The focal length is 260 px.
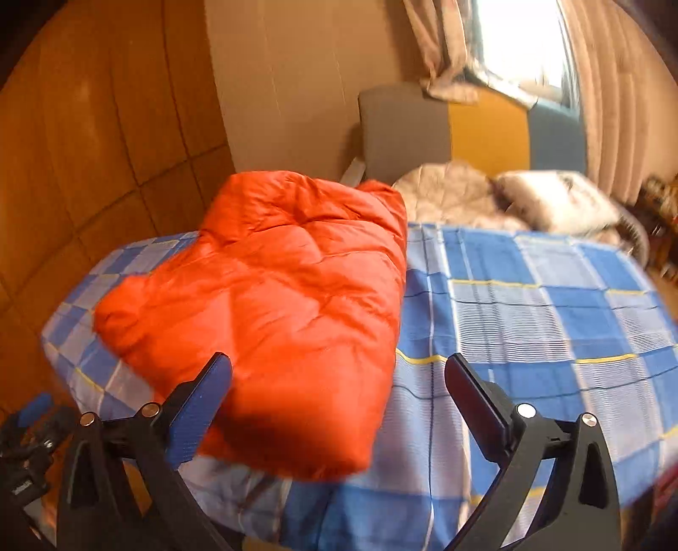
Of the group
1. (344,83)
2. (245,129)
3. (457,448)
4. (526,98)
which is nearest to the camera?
(457,448)

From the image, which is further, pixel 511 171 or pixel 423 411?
pixel 511 171

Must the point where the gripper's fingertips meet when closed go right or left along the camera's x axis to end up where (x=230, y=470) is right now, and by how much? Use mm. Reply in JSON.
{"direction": "left", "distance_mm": 114}

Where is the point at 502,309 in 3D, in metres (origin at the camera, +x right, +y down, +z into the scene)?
(0.248, 0.036, 0.344)

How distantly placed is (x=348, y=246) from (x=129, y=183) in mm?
1275

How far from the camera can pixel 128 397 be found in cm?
28.3

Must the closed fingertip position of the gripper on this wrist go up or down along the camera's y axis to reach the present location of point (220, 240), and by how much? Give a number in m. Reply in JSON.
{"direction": "up", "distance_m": 0.092}

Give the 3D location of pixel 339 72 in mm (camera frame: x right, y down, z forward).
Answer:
(9, -1099, 1048)

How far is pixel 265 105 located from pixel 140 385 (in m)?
1.52

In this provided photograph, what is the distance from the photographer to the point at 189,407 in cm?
7.4

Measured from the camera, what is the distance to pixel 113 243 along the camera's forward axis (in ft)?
2.92

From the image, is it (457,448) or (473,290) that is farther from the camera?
(473,290)

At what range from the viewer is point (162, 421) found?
6.3 cm

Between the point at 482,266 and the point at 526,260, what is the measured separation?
0.11 meters

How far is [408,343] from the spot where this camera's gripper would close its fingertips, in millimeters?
227

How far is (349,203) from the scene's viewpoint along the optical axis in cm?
38.0

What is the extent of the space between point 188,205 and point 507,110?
1.70 meters

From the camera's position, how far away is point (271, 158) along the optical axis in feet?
4.75

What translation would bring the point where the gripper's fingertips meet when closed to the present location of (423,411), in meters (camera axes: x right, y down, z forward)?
(0.093, 0.101, 0.127)

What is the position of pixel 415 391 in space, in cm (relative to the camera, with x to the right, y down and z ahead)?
(8.8, 12.1, 27.6)

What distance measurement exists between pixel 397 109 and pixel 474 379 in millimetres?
1121

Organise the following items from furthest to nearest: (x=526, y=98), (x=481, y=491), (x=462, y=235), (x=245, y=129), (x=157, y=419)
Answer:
(x=245, y=129) > (x=526, y=98) > (x=462, y=235) > (x=481, y=491) > (x=157, y=419)

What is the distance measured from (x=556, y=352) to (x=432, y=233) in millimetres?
347

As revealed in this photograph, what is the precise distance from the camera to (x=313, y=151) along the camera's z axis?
1368 millimetres

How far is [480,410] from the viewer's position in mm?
78

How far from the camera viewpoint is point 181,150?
3.842 feet

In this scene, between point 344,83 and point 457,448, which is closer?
point 457,448
